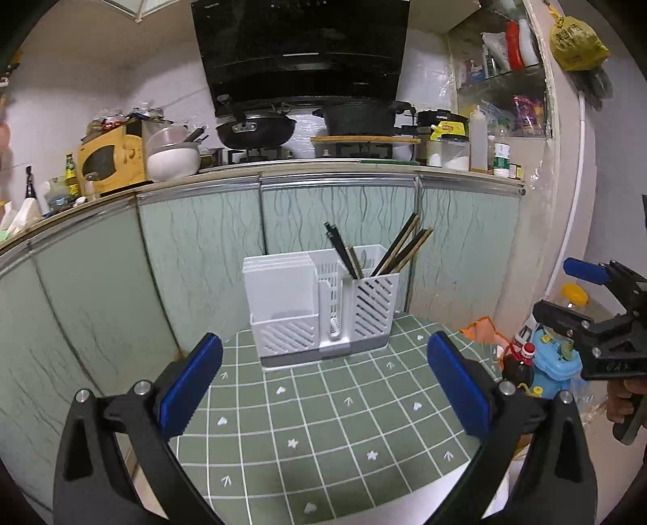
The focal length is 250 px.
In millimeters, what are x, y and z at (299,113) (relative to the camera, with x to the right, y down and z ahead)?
(-115, -764, 1056)

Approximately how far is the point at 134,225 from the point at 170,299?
0.302m

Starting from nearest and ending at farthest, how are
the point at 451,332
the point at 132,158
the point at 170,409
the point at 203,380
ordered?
the point at 170,409
the point at 203,380
the point at 451,332
the point at 132,158

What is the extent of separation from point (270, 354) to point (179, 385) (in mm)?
333

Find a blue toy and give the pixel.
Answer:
[554,360]

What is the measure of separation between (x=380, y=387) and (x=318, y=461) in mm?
162

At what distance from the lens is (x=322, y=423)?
0.307 meters

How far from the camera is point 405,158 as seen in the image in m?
1.113

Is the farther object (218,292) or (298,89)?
(298,89)

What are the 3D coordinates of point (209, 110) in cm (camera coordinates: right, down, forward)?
(-59.5, -82.3, 101.0)

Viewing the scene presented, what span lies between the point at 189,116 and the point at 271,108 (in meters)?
0.588

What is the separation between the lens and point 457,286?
783 millimetres

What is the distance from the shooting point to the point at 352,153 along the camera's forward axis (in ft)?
3.021

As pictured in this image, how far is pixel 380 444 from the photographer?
0.881 feet

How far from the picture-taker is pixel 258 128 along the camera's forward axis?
74.6 cm

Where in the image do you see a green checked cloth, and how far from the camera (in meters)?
[324, 424], 0.304 meters

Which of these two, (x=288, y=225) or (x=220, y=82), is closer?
(x=288, y=225)

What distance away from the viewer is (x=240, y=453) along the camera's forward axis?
9.94 inches

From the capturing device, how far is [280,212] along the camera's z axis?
2.251ft

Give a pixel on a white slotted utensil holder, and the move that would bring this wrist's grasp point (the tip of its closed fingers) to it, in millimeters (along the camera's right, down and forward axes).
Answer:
(324, 311), offset (2, 33, 251)

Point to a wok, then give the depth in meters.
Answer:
(255, 129), 0.743 meters
